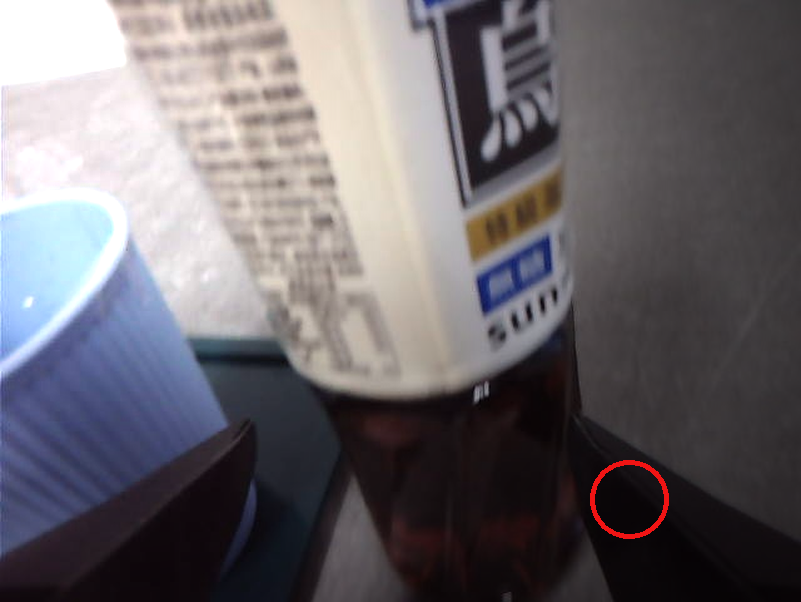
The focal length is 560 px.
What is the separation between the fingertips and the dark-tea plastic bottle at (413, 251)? 0.054 m
